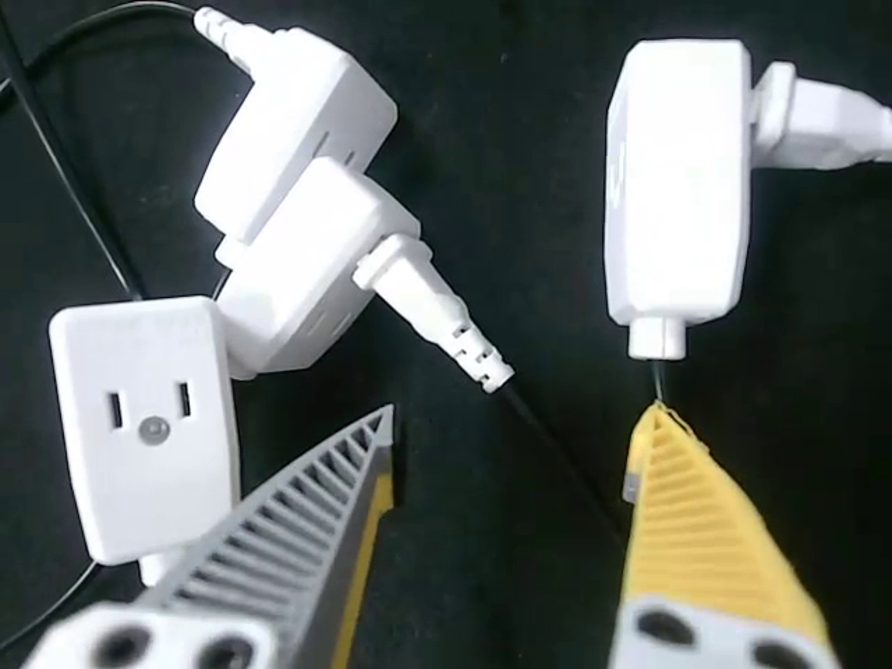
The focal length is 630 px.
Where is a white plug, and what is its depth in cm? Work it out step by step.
Location: (823, 117)
Endpoints: (822, 82), (822, 169)
Apparent size = 169 - 82 = 87 px
Physical size: about 1.6 cm
Distance from the camera = focal length * physical size / apparent size = 630 * 1.6 / 87 = 11.6 cm
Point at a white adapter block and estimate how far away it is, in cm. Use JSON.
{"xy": [676, 183], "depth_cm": 10.7}
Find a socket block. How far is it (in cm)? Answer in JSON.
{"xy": [141, 420], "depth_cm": 12.0}
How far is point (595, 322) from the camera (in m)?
0.139
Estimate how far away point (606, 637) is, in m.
0.130
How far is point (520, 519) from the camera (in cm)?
13.9
